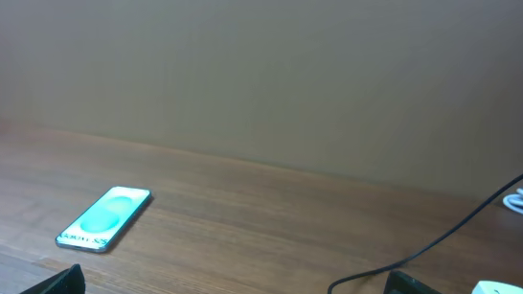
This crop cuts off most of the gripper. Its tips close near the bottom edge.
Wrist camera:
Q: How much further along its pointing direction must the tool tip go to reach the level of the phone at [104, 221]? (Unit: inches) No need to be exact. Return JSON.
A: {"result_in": 11}
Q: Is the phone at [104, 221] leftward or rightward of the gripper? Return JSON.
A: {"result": "left"}
